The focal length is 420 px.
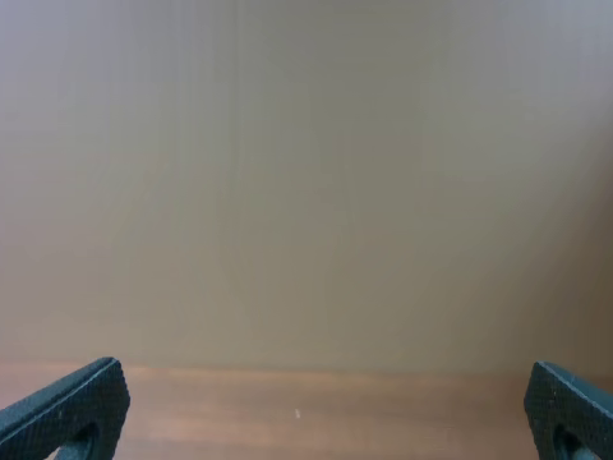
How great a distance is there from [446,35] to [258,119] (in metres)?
0.28

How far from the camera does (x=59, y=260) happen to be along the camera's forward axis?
695 mm

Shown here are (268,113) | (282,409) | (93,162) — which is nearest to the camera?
(282,409)

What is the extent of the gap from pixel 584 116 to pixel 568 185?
9.6 cm

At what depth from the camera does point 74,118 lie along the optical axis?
64.5cm

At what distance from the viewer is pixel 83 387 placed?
81 mm

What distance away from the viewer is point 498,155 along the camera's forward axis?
570 mm

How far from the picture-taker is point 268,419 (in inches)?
21.36

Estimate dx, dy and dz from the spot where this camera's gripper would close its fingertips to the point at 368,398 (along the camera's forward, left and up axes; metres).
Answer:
(0.488, -0.084, -0.203)

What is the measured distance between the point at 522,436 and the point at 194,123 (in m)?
0.60

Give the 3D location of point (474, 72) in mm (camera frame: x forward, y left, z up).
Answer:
(554, -231, 216)

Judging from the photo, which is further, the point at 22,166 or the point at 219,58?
the point at 22,166

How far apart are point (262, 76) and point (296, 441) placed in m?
0.49

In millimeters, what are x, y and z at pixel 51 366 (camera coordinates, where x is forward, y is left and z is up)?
(719, 430, -230)

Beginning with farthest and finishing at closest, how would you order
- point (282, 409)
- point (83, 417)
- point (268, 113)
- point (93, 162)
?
point (93, 162) → point (268, 113) → point (282, 409) → point (83, 417)

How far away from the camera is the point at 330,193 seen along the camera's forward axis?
612mm

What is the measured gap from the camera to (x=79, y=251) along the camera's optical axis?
68.7cm

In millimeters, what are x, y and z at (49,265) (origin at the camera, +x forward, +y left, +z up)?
(699, 422, -58)

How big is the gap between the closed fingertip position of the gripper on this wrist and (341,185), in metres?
0.53

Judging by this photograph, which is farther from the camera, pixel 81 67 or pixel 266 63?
pixel 81 67

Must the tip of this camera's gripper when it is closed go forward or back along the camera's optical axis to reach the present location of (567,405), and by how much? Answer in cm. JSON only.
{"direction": "back", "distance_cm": 1.8}

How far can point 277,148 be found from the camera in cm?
61.1

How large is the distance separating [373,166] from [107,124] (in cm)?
40.5

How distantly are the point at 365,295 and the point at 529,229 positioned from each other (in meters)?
0.26

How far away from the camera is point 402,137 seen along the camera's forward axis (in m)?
0.58

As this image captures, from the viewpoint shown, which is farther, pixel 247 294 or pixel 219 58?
pixel 247 294

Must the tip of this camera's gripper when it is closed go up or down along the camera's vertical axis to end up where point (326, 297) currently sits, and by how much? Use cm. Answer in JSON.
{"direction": "down", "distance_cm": 6.9}
